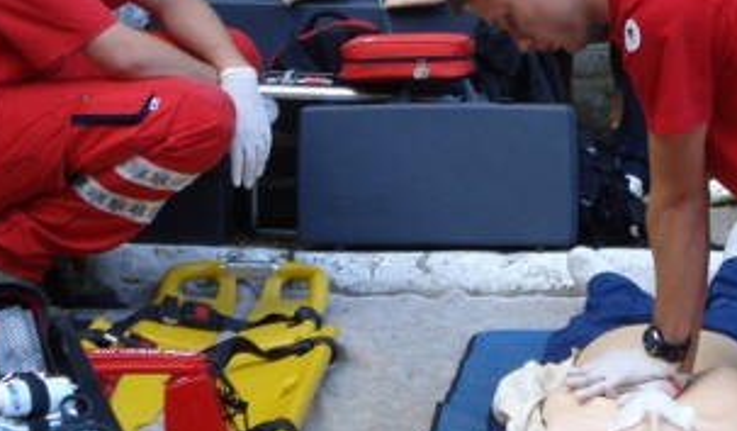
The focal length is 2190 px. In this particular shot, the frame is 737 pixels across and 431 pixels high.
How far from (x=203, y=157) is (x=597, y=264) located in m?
0.99

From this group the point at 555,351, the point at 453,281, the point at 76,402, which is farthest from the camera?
the point at 453,281

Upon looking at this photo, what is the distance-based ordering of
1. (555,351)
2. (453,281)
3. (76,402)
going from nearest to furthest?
(76,402) < (555,351) < (453,281)

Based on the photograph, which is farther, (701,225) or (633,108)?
(633,108)

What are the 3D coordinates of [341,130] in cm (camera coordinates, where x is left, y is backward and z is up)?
(7, -582, 23)

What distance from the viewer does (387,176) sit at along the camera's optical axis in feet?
19.1

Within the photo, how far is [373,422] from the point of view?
15.6 ft

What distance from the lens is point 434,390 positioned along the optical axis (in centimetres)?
495

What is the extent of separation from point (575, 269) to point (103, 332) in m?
1.13

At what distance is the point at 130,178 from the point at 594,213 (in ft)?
4.48

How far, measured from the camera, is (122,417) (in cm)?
459

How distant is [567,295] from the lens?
5.62 meters

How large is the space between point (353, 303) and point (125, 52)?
87 cm

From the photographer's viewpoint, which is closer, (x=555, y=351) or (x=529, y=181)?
(x=555, y=351)

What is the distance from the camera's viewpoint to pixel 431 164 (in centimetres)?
579

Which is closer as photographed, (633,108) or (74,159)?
(74,159)

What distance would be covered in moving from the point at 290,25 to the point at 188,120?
3.54 ft

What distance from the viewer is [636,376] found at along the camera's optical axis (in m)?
4.16

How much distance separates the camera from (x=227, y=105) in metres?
5.40

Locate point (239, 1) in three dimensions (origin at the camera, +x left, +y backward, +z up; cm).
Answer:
(37, -634, 62)

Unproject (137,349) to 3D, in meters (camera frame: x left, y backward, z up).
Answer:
(0.51, -4.84, -0.29)

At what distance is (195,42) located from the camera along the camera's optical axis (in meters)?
5.67

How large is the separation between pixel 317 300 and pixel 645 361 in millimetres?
1411
